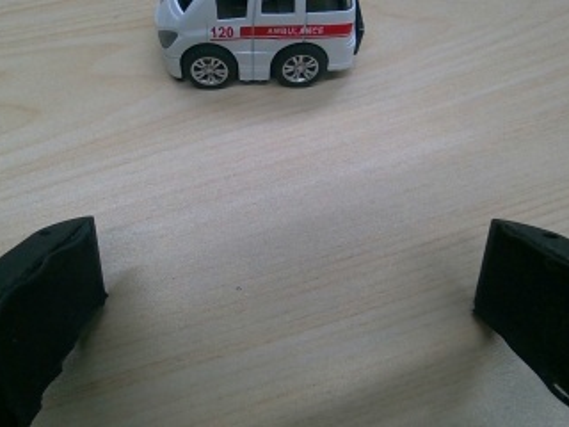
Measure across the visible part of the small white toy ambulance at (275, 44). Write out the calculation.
Physical size ~ 5.8 cm
Endpoints: (160, 44), (358, 44)
Apparent size = 358 - 160 = 198 px
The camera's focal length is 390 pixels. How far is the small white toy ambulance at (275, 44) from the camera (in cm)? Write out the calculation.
Distance = focal length * physical size / apparent size = 390 * 5.8 / 198 = 11.4 cm
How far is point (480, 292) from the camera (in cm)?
8.7
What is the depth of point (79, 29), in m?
0.140
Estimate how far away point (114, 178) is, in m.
0.112
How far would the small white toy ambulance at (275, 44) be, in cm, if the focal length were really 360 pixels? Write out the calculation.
Distance = focal length * physical size / apparent size = 360 * 5.8 / 198 = 10.5 cm
